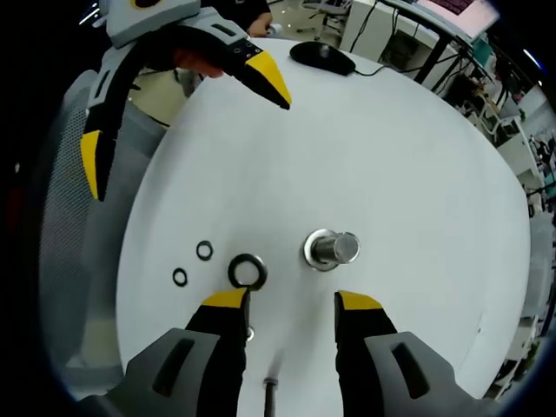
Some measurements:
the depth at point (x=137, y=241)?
around 159 mm

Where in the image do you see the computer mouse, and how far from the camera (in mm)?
(x=321, y=56), 208 mm

